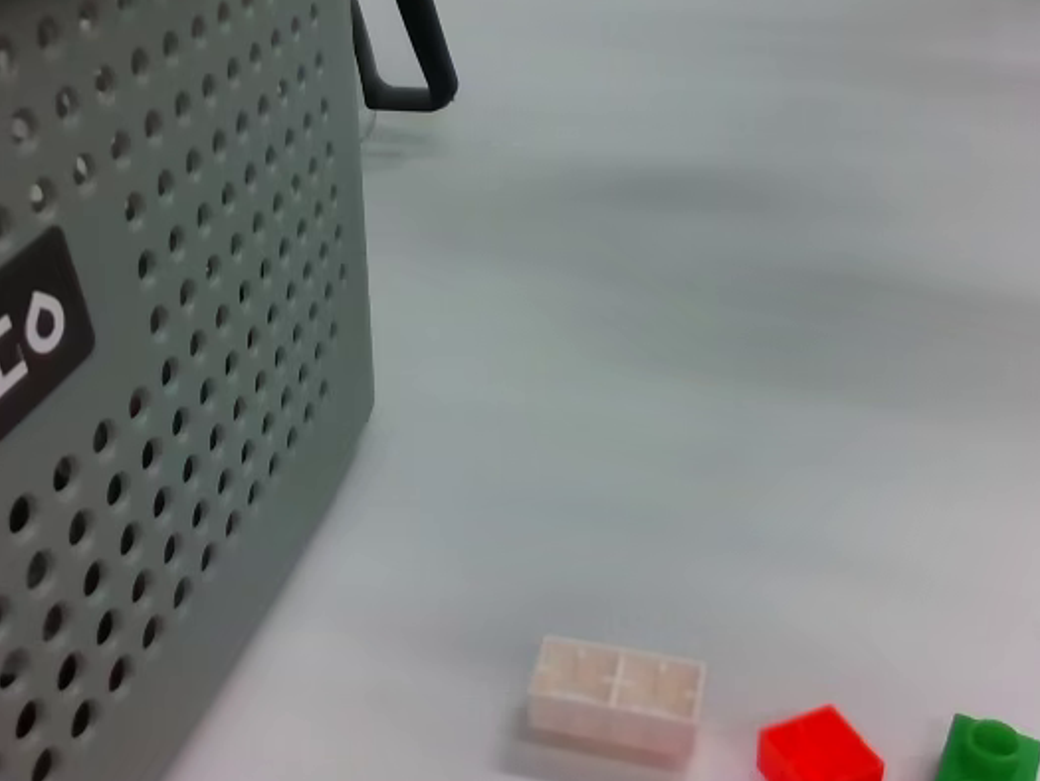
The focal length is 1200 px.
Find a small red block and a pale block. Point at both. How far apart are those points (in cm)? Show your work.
Small red block: pixel (819, 758), depth ≈ 21.4 cm
Pale block: pixel (621, 698), depth ≈ 22.9 cm
Offset across the image ≈ 3.3 cm
Depth offset = 22.9 - 21.4 = 1.5 cm
Straight-line distance = √(offset across the image² + depth offset²) = √(3.3² + 1.5²) = 3.6 cm
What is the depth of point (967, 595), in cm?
26.5
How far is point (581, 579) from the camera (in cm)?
27.5
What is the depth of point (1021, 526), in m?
0.28
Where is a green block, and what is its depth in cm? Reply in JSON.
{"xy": [989, 762], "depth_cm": 21.2}
